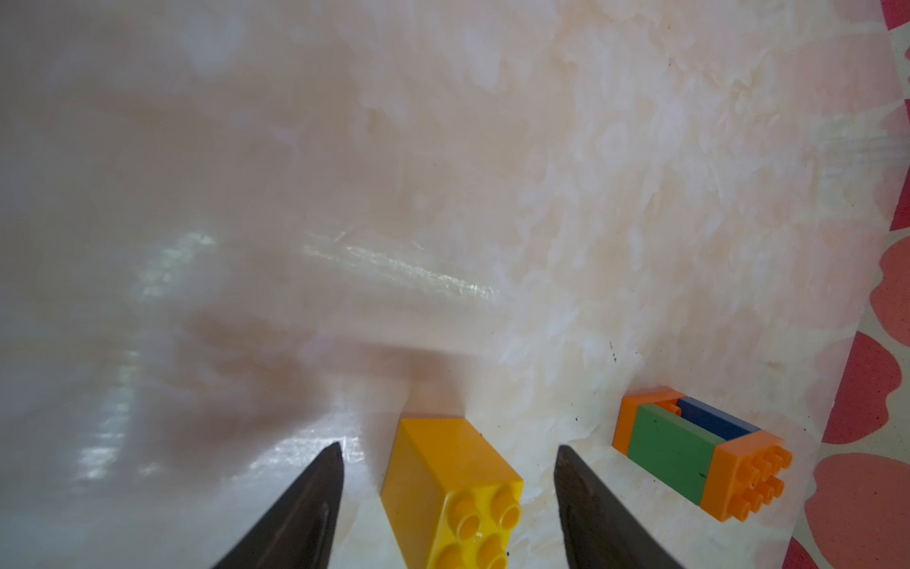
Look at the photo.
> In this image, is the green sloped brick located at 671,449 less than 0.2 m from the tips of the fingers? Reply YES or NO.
YES.
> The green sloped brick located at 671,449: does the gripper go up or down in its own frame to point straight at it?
down
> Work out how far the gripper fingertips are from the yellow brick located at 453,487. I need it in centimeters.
1.0
